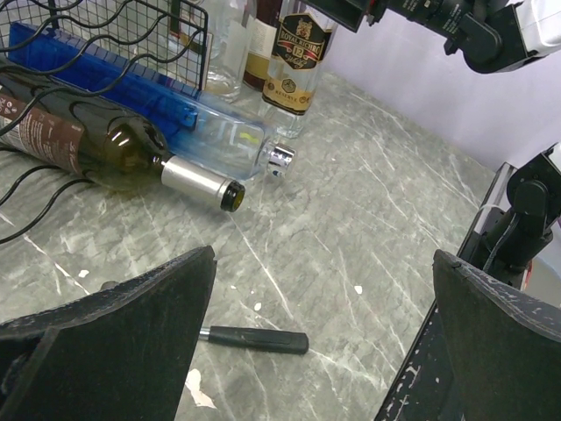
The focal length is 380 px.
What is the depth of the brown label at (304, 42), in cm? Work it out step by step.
Physical span: about 6.2 cm
Edge pixels: (277, 32), (325, 50)
Apparent span = sqrt((325 - 277)^2 + (50 - 32)^2) = 51 px
Depth = focal length * physical span / apparent span = 380 * 6.2 / 51 = 46.2 cm
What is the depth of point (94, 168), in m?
0.321
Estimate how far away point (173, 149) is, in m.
0.397
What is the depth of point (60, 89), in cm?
33.0
